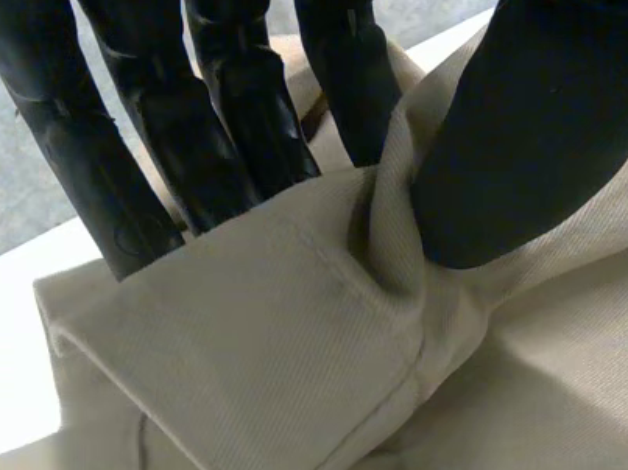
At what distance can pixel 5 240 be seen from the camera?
1.761 feet

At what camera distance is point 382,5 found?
65.1 cm

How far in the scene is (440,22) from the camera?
2.247 feet

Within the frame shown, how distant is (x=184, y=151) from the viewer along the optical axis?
0.136m

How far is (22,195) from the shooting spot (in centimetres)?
53.7

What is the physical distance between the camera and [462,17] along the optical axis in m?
0.695

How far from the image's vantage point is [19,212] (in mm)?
538

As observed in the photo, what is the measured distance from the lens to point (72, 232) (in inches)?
20.11
